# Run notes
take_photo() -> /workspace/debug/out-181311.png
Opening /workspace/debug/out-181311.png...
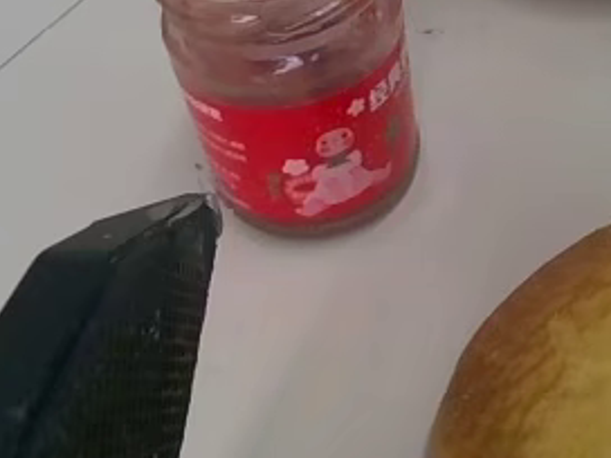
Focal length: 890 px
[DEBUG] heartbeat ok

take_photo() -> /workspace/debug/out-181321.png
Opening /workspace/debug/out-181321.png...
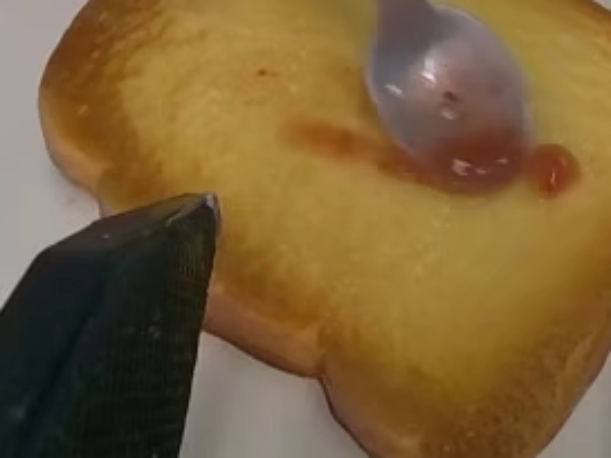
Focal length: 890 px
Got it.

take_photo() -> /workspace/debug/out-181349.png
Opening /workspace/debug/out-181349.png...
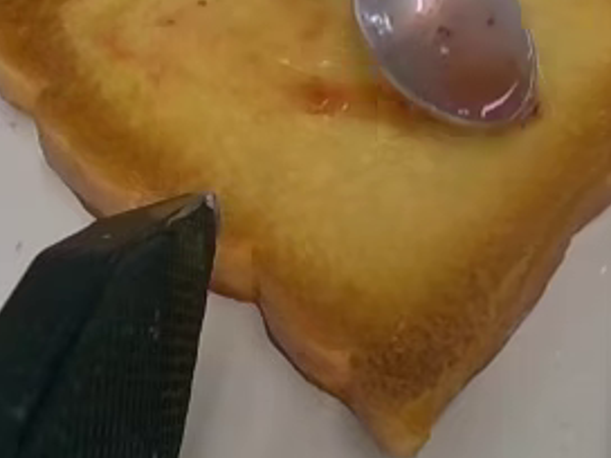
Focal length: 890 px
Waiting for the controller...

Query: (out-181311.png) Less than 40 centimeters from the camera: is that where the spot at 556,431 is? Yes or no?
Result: Yes.
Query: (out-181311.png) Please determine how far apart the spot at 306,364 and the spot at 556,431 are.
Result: About 6.6 centimeters.
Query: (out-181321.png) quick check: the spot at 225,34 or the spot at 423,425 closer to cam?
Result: The spot at 423,425.
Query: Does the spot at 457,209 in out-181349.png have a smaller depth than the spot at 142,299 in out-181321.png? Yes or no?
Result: No.
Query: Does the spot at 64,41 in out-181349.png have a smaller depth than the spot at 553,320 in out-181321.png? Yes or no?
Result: No.
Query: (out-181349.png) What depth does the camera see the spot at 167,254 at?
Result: About 9.1 centimeters.
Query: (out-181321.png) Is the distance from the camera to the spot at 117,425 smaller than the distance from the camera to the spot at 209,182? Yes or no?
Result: Yes.
